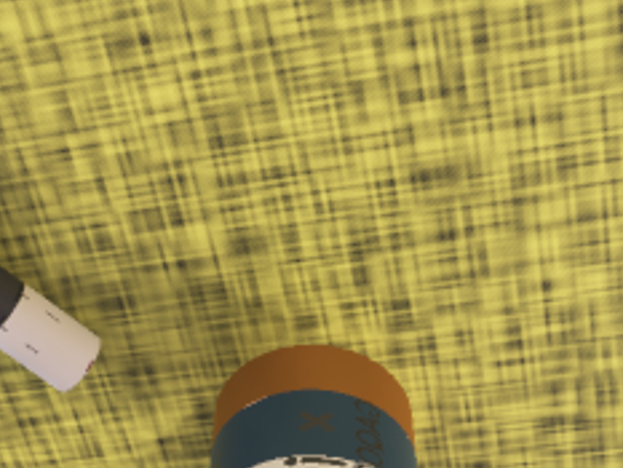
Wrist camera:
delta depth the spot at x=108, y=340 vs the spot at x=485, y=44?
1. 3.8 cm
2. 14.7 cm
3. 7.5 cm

1

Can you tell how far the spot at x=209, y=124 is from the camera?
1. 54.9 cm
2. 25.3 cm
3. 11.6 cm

2

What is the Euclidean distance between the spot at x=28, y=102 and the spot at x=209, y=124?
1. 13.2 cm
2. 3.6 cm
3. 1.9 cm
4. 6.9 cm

2

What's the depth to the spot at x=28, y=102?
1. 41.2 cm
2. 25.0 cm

2

